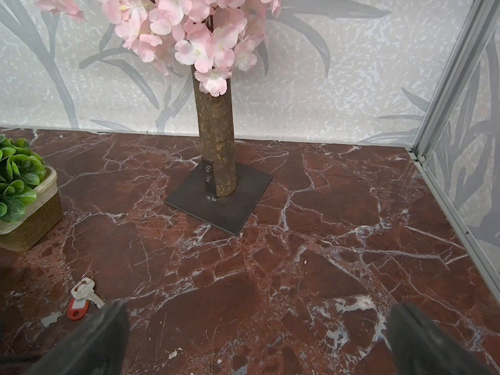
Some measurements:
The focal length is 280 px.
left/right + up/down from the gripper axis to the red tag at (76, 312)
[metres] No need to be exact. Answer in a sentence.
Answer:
It's 0.22 metres left and 0.22 metres down in the gripper's frame.
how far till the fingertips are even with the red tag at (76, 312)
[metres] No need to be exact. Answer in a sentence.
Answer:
The approach depth from the fingertips to the red tag at (76, 312) is about 0.16 metres.
